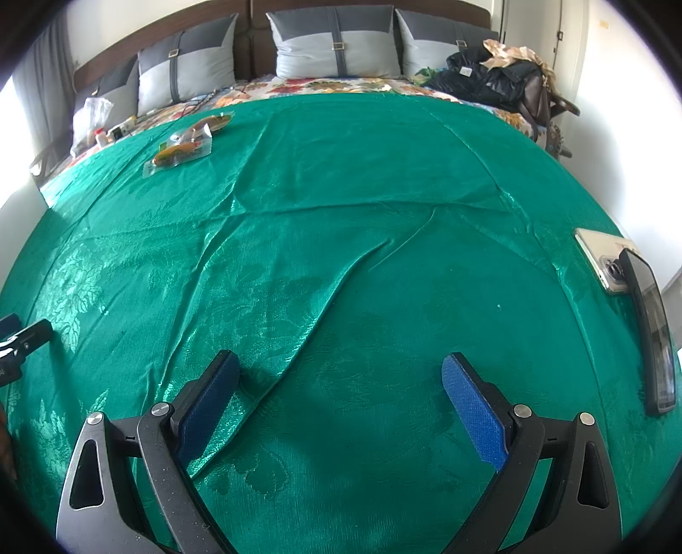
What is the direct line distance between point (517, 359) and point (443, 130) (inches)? 11.9 inches
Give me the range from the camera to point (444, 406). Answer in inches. 4.0 inches
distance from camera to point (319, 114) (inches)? 12.4 inches
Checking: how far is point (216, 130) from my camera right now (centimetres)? 30.8 centimetres
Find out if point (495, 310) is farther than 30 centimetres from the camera no
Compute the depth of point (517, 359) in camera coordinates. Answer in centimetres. 11.0 centimetres
